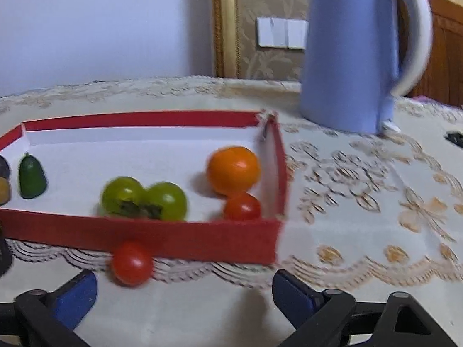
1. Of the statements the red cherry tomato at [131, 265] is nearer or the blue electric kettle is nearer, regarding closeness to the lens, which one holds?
The red cherry tomato is nearer
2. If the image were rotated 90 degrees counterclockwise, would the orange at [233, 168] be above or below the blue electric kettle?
Below
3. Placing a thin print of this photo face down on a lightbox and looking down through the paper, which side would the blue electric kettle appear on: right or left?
Left
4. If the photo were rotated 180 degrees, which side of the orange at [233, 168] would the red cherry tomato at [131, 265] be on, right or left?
Right
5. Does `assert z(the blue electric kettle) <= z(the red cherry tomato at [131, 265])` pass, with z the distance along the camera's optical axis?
No
